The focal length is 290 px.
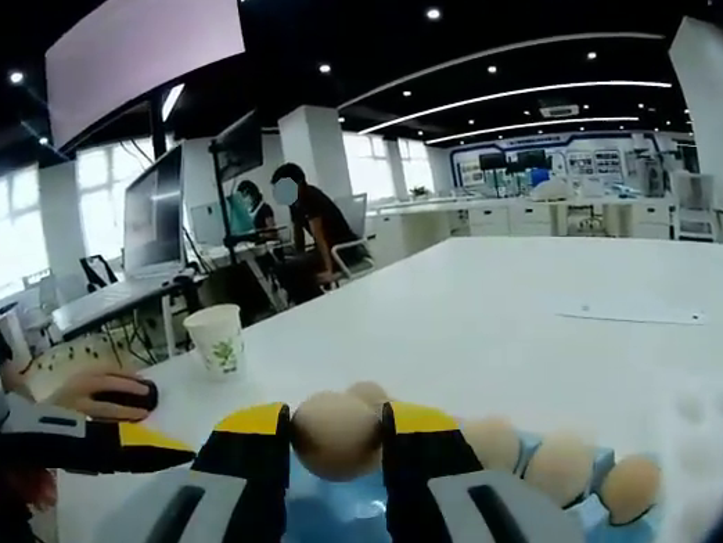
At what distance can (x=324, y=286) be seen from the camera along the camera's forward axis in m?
1.978

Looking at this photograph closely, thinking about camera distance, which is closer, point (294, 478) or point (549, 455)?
point (549, 455)

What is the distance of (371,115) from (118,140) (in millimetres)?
4548

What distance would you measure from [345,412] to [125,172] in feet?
15.527

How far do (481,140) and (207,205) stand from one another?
5433mm

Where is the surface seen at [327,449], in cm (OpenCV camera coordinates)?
(-1.1, 6.3, 9.0)

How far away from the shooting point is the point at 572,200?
208.4 cm

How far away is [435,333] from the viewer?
0.372 metres

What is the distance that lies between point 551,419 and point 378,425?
0.593 feet

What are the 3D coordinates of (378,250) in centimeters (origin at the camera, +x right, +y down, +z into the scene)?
(20.2, -24.8, 339.2)

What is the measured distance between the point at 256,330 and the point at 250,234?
4.221 feet

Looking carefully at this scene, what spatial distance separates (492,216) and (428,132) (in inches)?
153.50

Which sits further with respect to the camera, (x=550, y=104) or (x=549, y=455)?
(x=550, y=104)

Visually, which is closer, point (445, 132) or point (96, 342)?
point (96, 342)

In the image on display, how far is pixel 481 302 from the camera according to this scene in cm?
44.0

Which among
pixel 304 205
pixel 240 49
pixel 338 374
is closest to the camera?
pixel 338 374

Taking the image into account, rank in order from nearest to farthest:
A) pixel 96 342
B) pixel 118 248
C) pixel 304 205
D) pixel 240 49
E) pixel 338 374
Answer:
pixel 338 374 < pixel 240 49 < pixel 304 205 < pixel 96 342 < pixel 118 248

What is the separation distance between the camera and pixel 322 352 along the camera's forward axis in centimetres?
36.6

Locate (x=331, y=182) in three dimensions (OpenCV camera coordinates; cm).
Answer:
(-44.3, -137.2, 433.4)

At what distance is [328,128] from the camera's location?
4.241m

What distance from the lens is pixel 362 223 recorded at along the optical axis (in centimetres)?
217.6

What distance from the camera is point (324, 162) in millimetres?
4211

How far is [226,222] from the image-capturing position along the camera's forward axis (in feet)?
5.155
